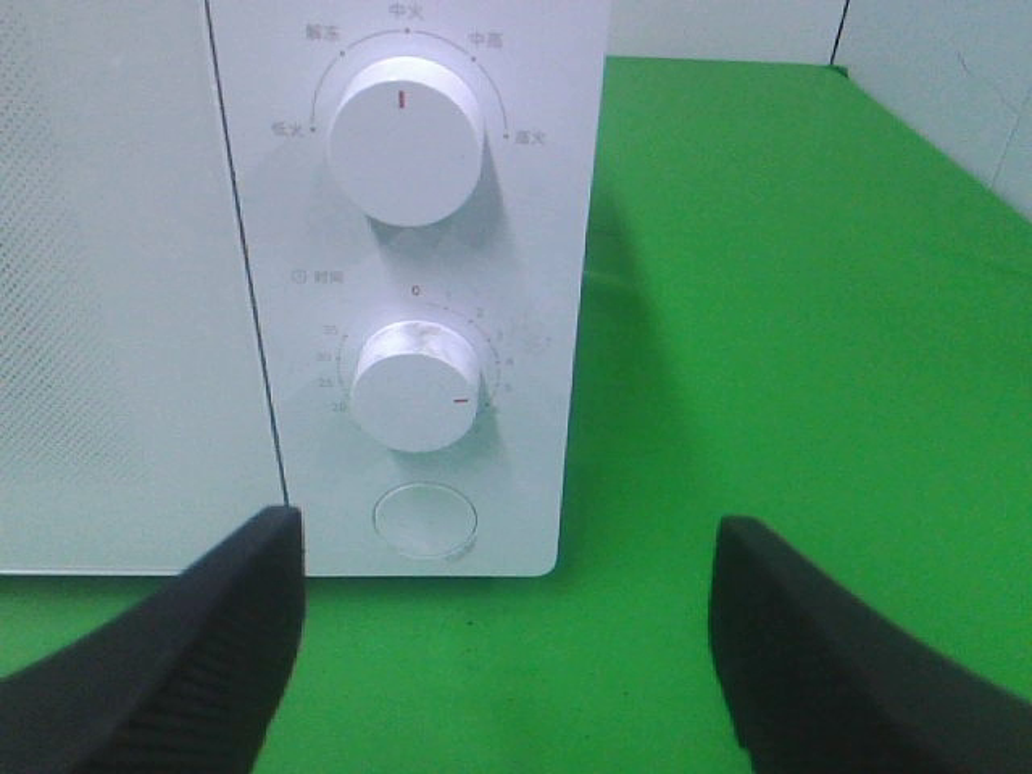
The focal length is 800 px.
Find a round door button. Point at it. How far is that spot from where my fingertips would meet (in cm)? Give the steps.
Where the fingertips would meet: pixel (517, 566), depth: about 12.0 cm
Round door button: pixel (424, 521), depth: about 27.5 cm
Ahead = object depth - fingertip depth = 27.5 - 12.0 = 15.5 cm
Right of the fingertips: about -3.1 cm
Down from the fingertips: about 2.5 cm
Total distance = sqrt(ahead^2 + right^2 + down^2) = sqrt(15.5^2 + (-3.1)^2 + 2.5^2) = 16.0 cm
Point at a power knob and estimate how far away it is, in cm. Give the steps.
Pixel: (403, 142)
Edges: (401, 224), (410, 57)
Span in the image = sqrt((410 - 401)^2 + (224 - 57)^2) = 167 px
True span: about 3.9 cm
Depth = focal length * true span / span in the image = 800 * 3.9 / 167 = 18.7 cm
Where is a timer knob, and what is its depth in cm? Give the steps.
Pixel: (418, 382)
Edges: (416, 321), (416, 452)
Span in the image = 452 - 321 = 131 px
True span: about 3.9 cm
Depth = focal length * true span / span in the image = 800 * 3.9 / 131 = 23.8 cm
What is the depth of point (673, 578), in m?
0.316
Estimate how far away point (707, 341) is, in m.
0.462
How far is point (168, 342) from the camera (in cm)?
23.7
